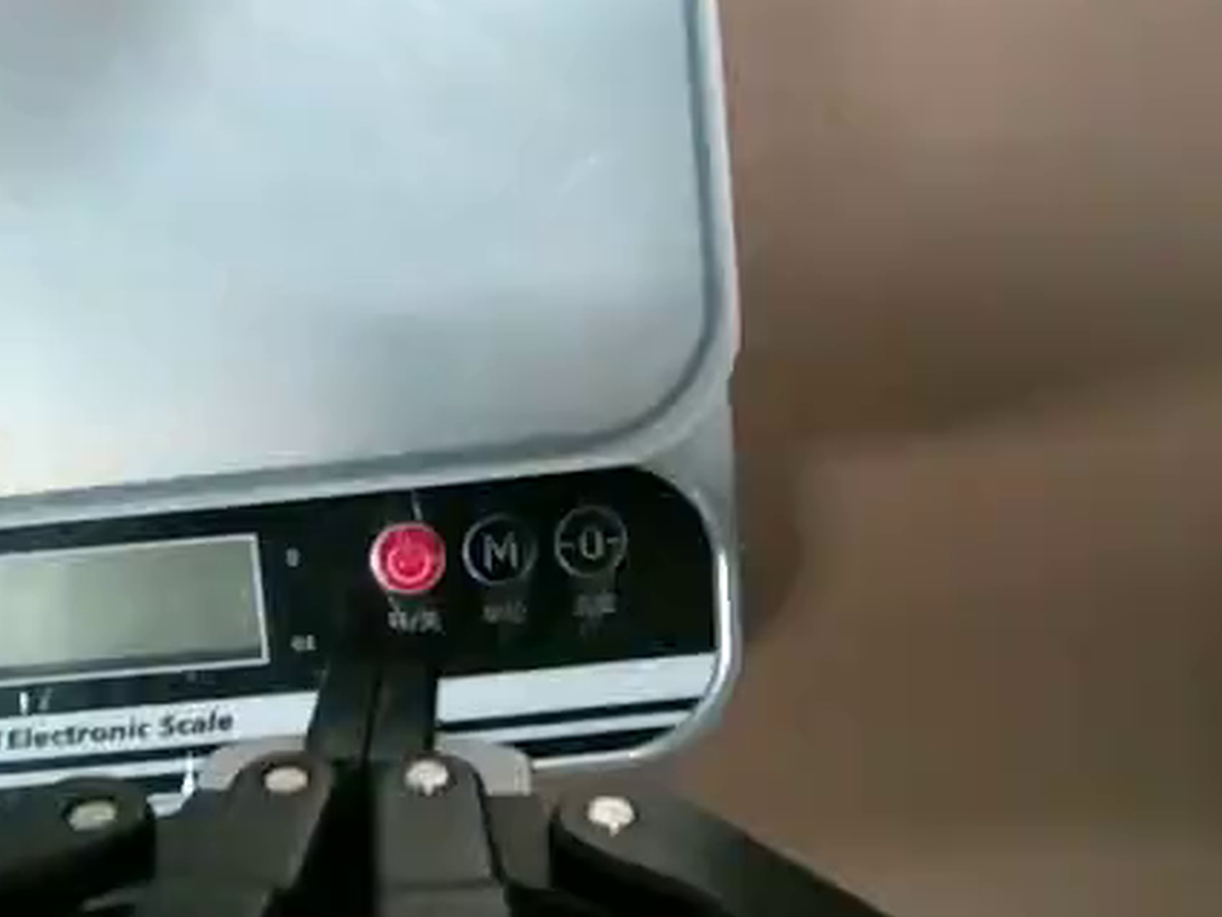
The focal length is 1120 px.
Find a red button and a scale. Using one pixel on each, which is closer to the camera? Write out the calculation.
Red button: at (409, 556), depth ≈ 17.7 cm
Scale: at (199, 142), depth ≈ 15.5 cm
Comparison: 15.5 < 17.7
Answer: scale
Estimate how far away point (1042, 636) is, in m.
0.207
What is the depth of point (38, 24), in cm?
15.2
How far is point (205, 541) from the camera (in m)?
0.175
